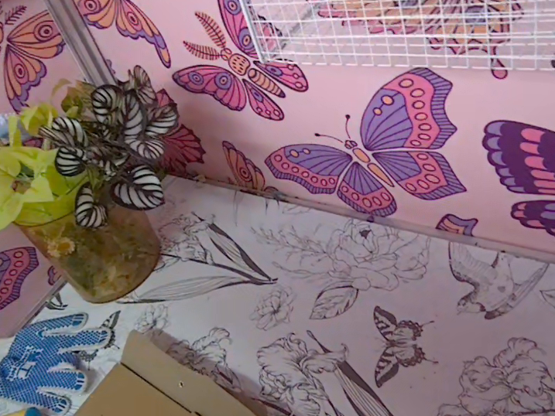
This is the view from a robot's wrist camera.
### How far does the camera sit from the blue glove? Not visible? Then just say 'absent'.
28 inches

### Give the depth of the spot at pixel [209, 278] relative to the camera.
29 inches

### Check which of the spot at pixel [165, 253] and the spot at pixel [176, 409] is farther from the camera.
The spot at pixel [165, 253]

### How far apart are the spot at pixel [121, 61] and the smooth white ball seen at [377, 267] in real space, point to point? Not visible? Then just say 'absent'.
absent

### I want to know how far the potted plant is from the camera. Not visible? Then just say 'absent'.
24 inches

